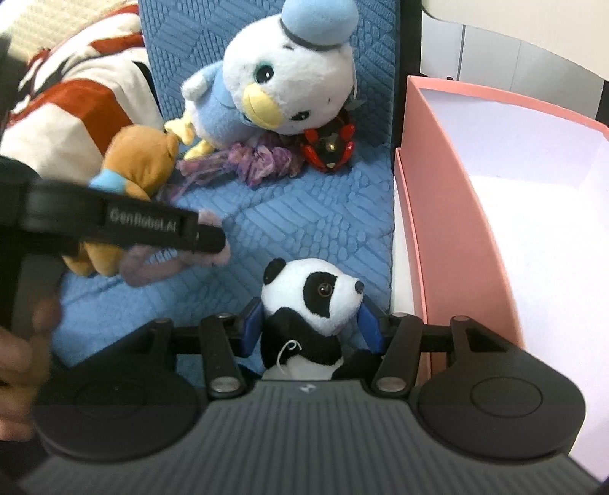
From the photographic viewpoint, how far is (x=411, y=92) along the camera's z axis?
208 mm

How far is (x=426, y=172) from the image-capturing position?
178mm

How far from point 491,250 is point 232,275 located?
0.647 ft

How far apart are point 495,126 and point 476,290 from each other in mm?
229

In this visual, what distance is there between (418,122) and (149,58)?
38.1 centimetres

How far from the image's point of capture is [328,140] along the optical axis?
0.885 feet

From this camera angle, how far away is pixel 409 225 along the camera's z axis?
0.221 meters

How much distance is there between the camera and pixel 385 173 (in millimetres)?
296

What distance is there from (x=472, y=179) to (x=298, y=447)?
12.86 inches

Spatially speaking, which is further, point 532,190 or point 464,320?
point 532,190

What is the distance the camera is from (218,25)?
0.869 feet

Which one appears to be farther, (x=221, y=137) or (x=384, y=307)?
(x=221, y=137)

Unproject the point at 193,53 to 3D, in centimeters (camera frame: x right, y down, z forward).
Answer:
(-15.4, -25.4, 30.3)

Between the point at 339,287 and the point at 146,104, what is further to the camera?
the point at 146,104

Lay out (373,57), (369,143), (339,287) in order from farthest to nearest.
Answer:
(369,143) → (373,57) → (339,287)

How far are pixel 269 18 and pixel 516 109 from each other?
10.32 inches

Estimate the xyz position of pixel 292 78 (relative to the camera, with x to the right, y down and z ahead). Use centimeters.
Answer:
(-0.9, -12.5, 19.7)

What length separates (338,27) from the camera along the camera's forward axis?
0.166 m

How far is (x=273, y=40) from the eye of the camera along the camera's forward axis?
184 millimetres

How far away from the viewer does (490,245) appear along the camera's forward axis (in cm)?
8.9

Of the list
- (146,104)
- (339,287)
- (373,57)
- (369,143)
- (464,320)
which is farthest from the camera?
(146,104)

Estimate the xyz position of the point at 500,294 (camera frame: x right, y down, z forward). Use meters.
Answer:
(0.071, 0.022, 0.079)

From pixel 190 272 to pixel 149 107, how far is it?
333 mm
